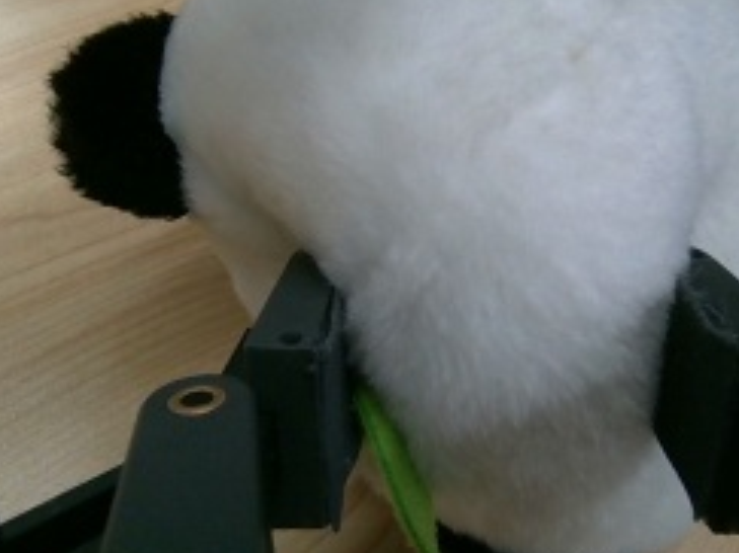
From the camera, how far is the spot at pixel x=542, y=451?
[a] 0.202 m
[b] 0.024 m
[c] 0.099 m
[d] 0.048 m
[c]
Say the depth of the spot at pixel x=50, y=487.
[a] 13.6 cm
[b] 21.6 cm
[a]
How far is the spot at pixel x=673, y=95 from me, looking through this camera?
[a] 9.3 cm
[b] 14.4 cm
[a]
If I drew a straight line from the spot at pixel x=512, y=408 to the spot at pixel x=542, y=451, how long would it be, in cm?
0.9 cm
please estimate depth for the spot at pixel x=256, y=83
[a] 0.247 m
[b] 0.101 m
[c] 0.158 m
[b]
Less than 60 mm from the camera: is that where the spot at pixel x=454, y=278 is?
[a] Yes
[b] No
[b]
